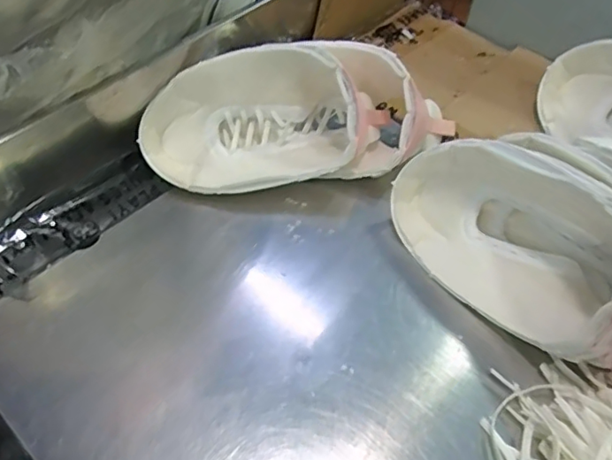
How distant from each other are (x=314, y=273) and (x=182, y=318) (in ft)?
0.409

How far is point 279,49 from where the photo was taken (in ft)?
1.859

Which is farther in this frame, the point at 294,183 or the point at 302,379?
the point at 294,183

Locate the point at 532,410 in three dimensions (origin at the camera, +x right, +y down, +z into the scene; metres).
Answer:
(0.175, 0.139, 0.423)

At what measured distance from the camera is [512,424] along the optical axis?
0.424m

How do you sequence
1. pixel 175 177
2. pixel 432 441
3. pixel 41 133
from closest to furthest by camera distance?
pixel 432 441 → pixel 41 133 → pixel 175 177

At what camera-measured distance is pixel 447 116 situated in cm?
63.7

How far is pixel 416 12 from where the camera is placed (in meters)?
0.789

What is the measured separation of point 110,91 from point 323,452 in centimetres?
36.5

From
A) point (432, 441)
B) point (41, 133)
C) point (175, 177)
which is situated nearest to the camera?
point (432, 441)

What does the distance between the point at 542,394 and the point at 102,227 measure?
0.417m

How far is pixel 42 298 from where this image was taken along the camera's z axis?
484mm

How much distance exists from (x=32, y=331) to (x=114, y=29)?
0.267 metres

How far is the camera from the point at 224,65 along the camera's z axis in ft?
1.835

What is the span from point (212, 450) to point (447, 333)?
0.214m

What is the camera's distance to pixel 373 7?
76.5cm

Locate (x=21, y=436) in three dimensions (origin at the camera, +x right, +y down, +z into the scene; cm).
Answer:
(-21.3, 15.4, 41.2)

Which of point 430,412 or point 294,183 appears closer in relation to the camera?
point 430,412

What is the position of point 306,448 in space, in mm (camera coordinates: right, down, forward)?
(0, 163, 412)

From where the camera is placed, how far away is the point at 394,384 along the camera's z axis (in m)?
0.445

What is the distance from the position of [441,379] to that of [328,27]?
1.533 feet

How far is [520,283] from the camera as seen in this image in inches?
19.02
